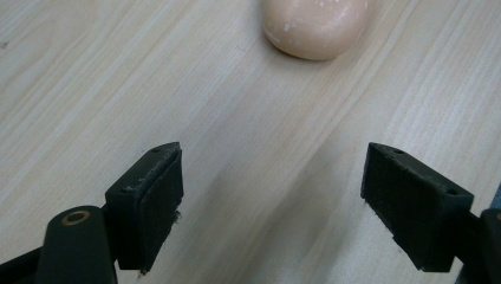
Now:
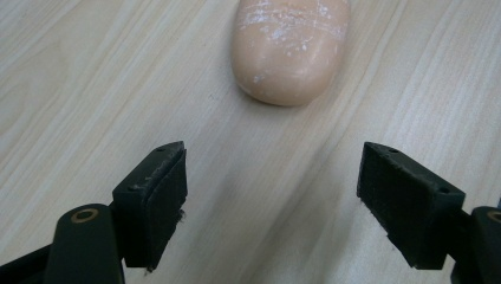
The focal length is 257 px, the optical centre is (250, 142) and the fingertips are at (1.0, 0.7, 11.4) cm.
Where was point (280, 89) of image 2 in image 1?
[309, 38]
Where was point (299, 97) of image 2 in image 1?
[327, 49]
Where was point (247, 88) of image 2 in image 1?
[276, 37]
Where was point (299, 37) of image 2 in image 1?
out of view
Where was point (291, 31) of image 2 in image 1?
out of view
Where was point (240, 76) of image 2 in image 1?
[271, 24]
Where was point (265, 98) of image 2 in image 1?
[292, 49]
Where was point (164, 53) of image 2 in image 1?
[194, 3]
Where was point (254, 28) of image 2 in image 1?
out of view
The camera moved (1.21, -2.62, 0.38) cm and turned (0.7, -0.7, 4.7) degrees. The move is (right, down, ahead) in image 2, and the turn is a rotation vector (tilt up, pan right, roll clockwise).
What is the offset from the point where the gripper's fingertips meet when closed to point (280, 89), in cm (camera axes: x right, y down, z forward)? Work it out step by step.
Match in image 1: (309, 38)
Lens distortion: small
Corrected for the turn = (309, 38) rotated by (-0.7, 0.7, -4.7) degrees = (303, 37)
Disparity in y = 37 − 89 = -52 px
Pixels from centre = 37 − 142 = -105 px
Depth = (focal length × move down − pixels from centre × move ahead) ÷ disparity = (257 × (-2.62) − (-105) × 0.38) ÷ (-52) = (-673.34 − (-39.9)) ÷ (-52) = -633.44 ÷ (-52) = 12.2 cm
Right of the camera = (x − centre x) × depth ÷ focal length = (280 − 250) × 12.2 ÷ 257 = 1.4 cm
Down from the camera = (y − centre y) × depth ÷ focal length = (89 − 142) × 12.2 ÷ 257 = -2.5 cm
From the fingertips = (right, down, depth) − fingertips = (1.4, -2.5, 12.2) − (1.0, 0.7, 11.4) = (0.4, -3.2, 0.8) cm
Between the fingers? no
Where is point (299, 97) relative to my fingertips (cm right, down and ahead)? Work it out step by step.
Match in image 1: (327, 49)
Lens distortion: small
Corrected for the turn = (327, 49) rotated by (-0.7, 0.7, -4.7) degrees = (322, 46)
Disparity in y = 46 − 97 = -51 px
Pixels from centre = 46 − 142 = -96 px
Depth = (focal length × move down − pixels from centre × move ahead) ÷ disparity = (257 × (-2.62) − (-96) × 0.38) ÷ (-51) = (-673.34 − (-36.48)) ÷ (-51) = -636.86 ÷ (-51) = 12.5 cm
Right of the camera = (x − centre x) × depth ÷ focal length = (299 − 250) × 12.5 ÷ 257 = 2.4 cm
Down from the camera = (y − centre y) × depth ÷ focal length = (97 − 142) × 12.5 ÷ 257 = -2.2 cm
From the fingertips = (right, down, depth) − fingertips = (2.4, -2.2, 12.5) − (1.0, 0.7, 11.4) = (1.4, -2.9, 1.1) cm
Between the fingers? no
